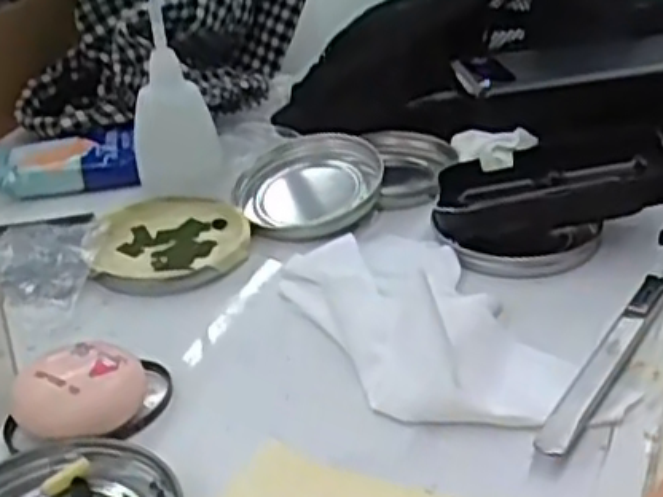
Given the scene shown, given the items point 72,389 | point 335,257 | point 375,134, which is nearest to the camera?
point 72,389

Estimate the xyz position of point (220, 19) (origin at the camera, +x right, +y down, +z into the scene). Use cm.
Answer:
(-7.0, -14.4, 59.9)

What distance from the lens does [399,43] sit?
1.961 ft

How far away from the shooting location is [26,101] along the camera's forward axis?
23.60 inches

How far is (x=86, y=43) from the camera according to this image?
600 mm

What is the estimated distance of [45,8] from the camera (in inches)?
23.58

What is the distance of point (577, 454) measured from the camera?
329 mm

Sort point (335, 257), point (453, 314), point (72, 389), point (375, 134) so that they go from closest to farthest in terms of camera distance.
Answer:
point (72, 389) < point (453, 314) < point (335, 257) < point (375, 134)

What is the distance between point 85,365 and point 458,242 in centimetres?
18.2

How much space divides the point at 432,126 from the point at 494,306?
0.17m

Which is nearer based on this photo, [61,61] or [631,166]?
[631,166]

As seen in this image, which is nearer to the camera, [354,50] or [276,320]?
[276,320]

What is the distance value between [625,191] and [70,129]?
12.61 inches

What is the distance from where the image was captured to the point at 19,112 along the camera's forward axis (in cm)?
59.0

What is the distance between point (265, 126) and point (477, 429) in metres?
0.27

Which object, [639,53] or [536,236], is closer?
[536,236]

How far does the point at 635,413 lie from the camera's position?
0.35 m

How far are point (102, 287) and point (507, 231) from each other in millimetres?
191

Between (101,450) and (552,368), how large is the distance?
17.2 cm

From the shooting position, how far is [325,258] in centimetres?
43.0

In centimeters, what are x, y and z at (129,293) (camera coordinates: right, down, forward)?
(-9.3, 2.1, 43.6)

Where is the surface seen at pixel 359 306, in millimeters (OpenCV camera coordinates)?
(11, 23, 384)

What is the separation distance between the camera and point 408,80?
568 mm
